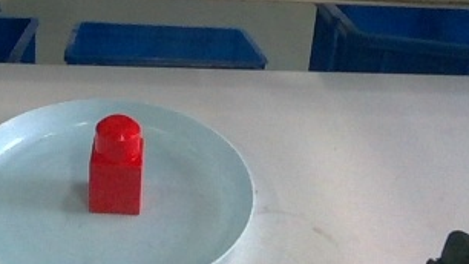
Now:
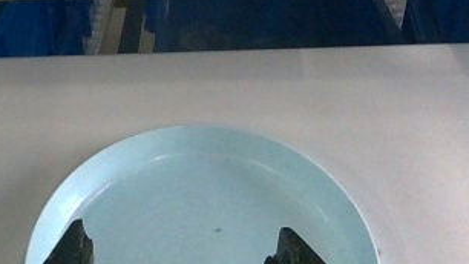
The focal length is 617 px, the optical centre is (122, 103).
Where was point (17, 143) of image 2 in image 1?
out of view
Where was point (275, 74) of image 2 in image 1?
[177, 82]
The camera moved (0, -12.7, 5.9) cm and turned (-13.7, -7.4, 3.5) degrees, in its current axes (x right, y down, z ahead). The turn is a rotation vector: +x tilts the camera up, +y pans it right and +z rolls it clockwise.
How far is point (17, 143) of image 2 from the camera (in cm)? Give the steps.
Match in image 1: out of view, so can't triangulate
Estimated depth ≈ 42.4 cm
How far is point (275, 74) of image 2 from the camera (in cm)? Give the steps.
Match in image 1: (177, 82)
Lens distortion: small
Without the rotation = (177, 82) rotated by (13.7, 7.4, -3.5) degrees = (257, -78)
Shift in y = -78 - 74 = -152 px
Pixels from centre = -78 - 103 = -181 px
Depth = (focal length * move down - pixels from centre * move ahead) / shift = (617 * (-12.7) - (-181) * 5.9) / (-152) = (-7835.9 - (-1067.9)) / (-152) = -6768 / (-152) = 44.5 cm
